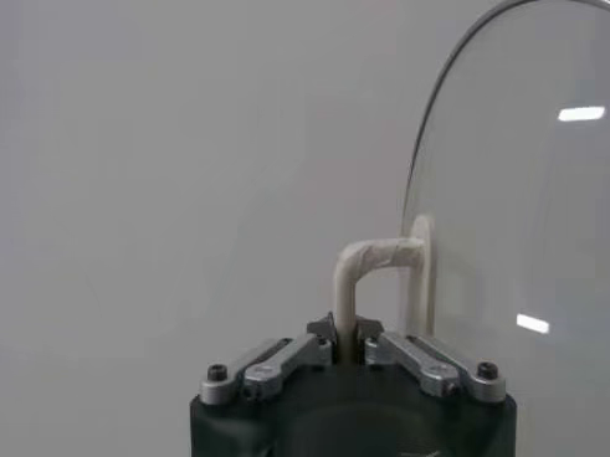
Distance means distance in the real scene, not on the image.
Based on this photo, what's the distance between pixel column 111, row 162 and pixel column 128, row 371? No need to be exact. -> I get 13 inches.
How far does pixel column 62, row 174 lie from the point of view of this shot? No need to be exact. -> The camera is 27 inches from pixel column 62, row 174.
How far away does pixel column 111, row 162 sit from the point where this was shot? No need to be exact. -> Its depth is about 26 inches.
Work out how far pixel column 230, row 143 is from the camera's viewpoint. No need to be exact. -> Estimated at 24 inches.
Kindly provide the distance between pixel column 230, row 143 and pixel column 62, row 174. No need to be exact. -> 12 inches or so.
